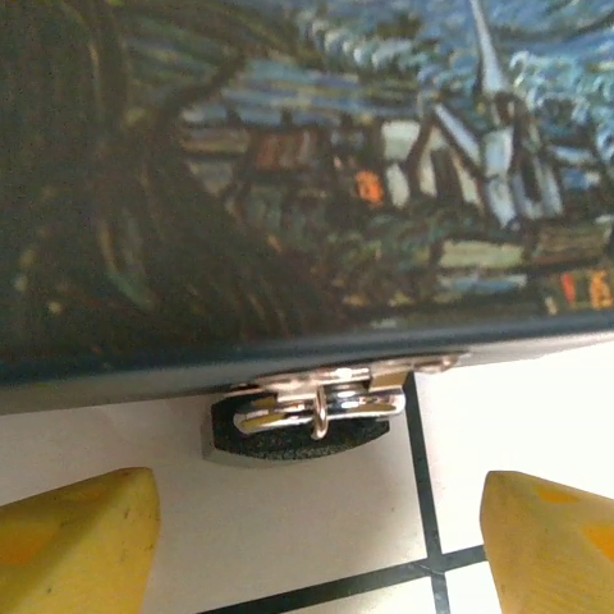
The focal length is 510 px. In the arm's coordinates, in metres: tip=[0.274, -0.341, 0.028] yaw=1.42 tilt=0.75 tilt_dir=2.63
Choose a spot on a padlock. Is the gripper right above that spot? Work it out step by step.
Padlock: at (302, 418)
Going straight down, the gripper lands at: (290, 482)
Error right in the picture ≈ -0.003 m
Error up in the picture ≈ 0.014 m
Picture right, in the arm's axes = (cos(yaw), sin(yaw)) = (cos(1.42), sin(1.42)) = (0.150, 0.989)
Picture up, in the arm's axes = (-sin(yaw), cos(yaw)) = (-0.989, 0.150)
Move = error right × picture right + error up × picture up = -0.003 × (0.150, 0.989) + 0.014 × (-0.989, 0.150) = (-0.014, -0.001) m
Target = tip + move = (0.274, -0.341) + (-0.014, -0.001) = (0.260, -0.342) m
Distance to move = √((-0.014)² + (-0.001)²) = 0.014 m
Lined up (within 0.02 m)? 0.014 < 0.02, so yes
